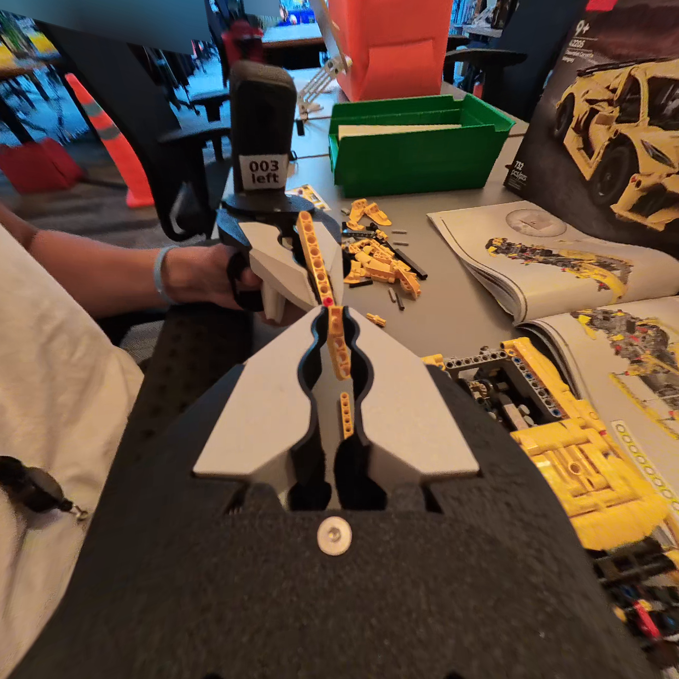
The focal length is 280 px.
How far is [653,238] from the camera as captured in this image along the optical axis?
0.35m

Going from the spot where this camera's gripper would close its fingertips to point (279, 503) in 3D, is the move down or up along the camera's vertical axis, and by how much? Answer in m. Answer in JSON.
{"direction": "down", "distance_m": 0.049}

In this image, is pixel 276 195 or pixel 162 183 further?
pixel 162 183

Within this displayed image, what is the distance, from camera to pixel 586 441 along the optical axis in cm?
17.4

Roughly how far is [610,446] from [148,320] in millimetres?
494

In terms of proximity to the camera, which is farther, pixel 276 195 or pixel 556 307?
pixel 556 307

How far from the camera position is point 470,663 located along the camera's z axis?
0.122ft

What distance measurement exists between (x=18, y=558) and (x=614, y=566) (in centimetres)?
35.5

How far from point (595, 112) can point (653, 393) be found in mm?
374

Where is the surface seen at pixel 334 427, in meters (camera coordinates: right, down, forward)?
(-0.004, 0.078, 0.254)

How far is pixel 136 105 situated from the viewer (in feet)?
2.89

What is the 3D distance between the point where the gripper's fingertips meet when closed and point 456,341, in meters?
0.20

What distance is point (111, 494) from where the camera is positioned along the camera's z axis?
207 mm

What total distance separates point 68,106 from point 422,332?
5.46 meters

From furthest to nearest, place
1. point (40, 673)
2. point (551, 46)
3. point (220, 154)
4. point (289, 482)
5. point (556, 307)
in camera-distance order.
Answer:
point (220, 154) > point (551, 46) > point (556, 307) > point (289, 482) > point (40, 673)

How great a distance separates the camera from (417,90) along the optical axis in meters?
0.86

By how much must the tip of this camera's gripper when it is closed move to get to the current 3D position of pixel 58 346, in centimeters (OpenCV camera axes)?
(-23.1, 2.1, 8.3)

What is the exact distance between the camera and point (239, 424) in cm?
7.5

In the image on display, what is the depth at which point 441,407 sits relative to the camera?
7.9 cm

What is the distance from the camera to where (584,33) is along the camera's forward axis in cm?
36.8

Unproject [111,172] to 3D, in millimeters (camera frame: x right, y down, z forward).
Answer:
(-2040, -1493, 2546)

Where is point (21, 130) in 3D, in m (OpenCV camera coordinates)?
(-2.600, -1.705, 2.326)

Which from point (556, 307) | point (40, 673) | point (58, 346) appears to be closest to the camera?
point (40, 673)

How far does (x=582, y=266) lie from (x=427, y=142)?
304 mm

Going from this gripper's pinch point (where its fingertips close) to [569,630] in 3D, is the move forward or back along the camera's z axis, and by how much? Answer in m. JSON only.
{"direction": "back", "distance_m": 0.112}

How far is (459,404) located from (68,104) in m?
5.66

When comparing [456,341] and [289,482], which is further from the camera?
[456,341]
